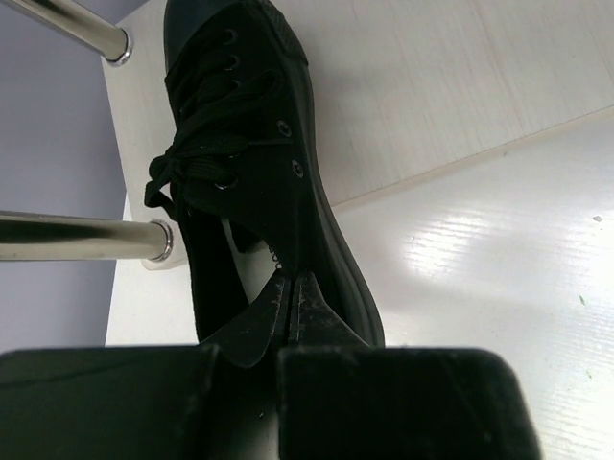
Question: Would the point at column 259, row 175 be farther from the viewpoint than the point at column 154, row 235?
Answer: no

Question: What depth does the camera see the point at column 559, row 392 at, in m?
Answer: Estimated at 0.222 metres.

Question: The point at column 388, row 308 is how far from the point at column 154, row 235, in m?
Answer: About 0.168 metres.

